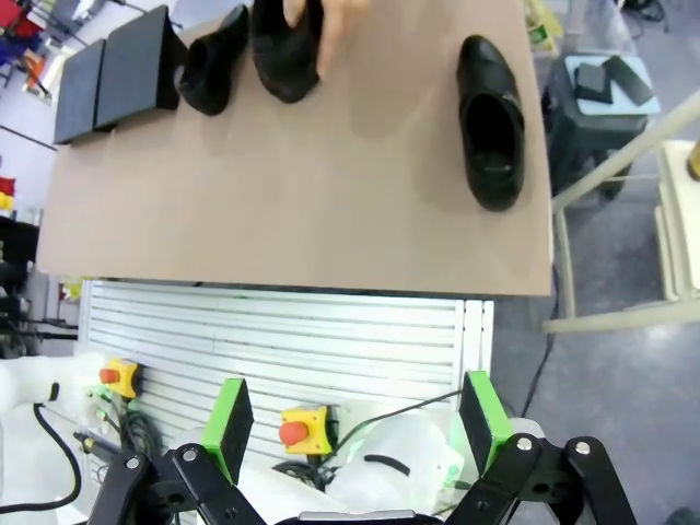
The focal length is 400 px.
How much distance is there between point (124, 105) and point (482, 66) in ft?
2.290

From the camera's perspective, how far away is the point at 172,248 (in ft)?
2.206

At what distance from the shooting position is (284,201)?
60.2 centimetres

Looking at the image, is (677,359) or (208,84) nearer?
(208,84)

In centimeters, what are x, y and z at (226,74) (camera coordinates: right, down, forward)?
(-22.8, -36.6, 65.7)

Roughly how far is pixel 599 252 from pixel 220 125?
126.2 centimetres

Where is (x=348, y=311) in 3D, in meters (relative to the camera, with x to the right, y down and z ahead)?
(-0.001, 0.070, 0.687)

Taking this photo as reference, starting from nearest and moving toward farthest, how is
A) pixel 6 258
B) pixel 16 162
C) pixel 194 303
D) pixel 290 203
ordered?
pixel 290 203
pixel 194 303
pixel 6 258
pixel 16 162

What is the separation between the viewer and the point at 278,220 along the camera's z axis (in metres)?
0.602

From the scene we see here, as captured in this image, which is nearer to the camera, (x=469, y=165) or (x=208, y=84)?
(x=469, y=165)

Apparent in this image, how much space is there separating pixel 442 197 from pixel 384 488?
0.371 meters

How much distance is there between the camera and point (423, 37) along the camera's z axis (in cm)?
55.9

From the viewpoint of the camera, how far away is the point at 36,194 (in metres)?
2.675

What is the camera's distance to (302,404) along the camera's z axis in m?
0.692

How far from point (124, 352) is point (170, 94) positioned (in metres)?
0.621

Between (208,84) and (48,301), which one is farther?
(48,301)

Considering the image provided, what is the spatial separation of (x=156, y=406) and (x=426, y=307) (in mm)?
649

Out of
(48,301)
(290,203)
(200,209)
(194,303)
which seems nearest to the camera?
(290,203)

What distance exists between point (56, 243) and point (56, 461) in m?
0.696

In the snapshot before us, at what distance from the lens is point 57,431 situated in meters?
0.926

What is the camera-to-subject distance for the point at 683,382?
1014 mm

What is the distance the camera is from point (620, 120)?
84.0 cm

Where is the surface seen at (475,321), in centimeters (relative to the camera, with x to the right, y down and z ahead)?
(20.2, 8.0, 61.3)
